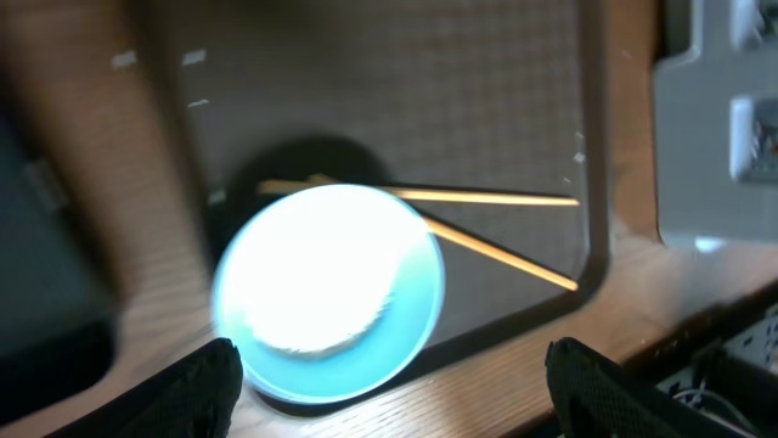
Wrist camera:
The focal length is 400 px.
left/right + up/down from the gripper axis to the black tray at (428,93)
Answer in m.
Right: 0.024 meters; up: 0.033 meters
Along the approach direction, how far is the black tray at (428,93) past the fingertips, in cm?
20.0 centimeters
